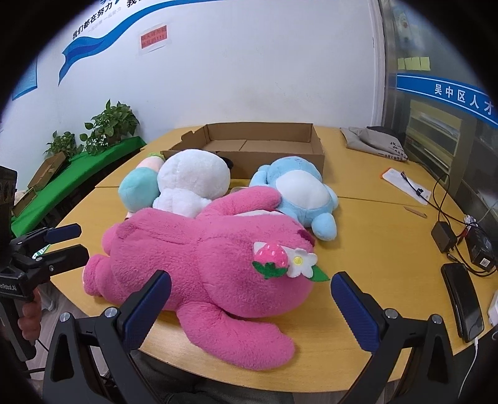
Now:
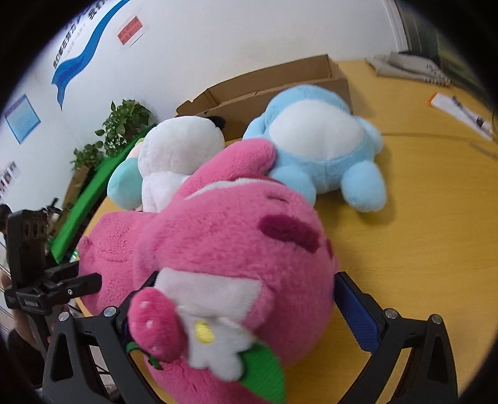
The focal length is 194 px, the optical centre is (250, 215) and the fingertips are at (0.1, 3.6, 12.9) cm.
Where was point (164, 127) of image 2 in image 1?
[193, 156]
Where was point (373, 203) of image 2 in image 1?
[329, 236]
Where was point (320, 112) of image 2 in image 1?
[308, 180]
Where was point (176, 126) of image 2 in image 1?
[204, 159]
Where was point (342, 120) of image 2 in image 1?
[319, 188]
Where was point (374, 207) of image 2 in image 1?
[328, 238]
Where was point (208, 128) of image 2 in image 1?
[224, 167]
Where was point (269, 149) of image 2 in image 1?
[279, 196]
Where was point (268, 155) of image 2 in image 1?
[278, 199]
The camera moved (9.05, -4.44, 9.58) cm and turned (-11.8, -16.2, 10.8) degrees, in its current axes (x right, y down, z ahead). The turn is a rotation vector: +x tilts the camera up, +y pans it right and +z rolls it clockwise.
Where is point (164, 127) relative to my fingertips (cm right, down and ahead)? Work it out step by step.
Same point in image 1: (193, 156)
Lens distortion: too large to triangulate
Estimated depth: about 23.5 cm
Right of the camera: about -12.3 cm
Down from the camera: about -12.5 cm
Offset = (right, down, depth) - fingertips = (-12.3, -12.5, 23.5) - (0.1, 3.6, 12.9) = (-12.4, -16.1, 10.6) cm
Is that point where the fingertips would close? no
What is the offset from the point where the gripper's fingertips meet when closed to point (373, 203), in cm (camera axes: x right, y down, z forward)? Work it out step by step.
Same point in image 1: (329, 236)
Lens distortion: large, but it has little effect on this depth
Without the rotation = (329, 236) rotated by (11.8, 16.2, -10.8) degrees = (403, 172)
Shift in y = 172 - 203 = -31 px
Pixels from centre = 172 - 215 = -43 px
Depth = (focal length * move down - pixels from centre * move ahead) / shift = (194 * (-4.44) - (-43) * 9.58) / (-31) = (-861.36 - (-411.94)) / (-31) = -449.42 / (-31) = 14.5 cm
Right of the camera: about 10.8 cm
Down from the camera: about -1.1 cm
Offset = (right, down, depth) - fingertips = (10.8, -1.1, 14.5) - (0.1, 3.6, 12.9) = (10.7, -4.7, 1.6) cm
Is that point where the fingertips would close? no
